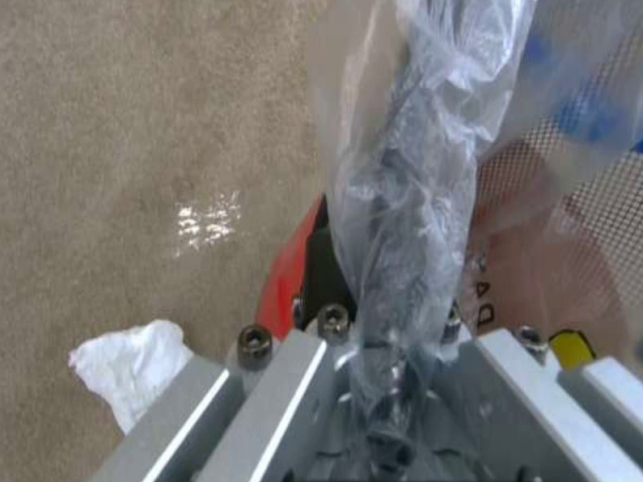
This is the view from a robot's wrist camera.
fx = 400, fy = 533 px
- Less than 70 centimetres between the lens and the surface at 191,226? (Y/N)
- Y
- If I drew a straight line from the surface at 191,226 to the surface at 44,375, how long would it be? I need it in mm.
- 167 millimetres
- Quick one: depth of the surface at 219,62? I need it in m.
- 0.482 metres
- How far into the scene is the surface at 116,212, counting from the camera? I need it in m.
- 0.412 metres
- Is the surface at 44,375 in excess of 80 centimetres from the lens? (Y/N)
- N
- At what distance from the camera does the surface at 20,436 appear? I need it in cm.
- 35.3 centimetres
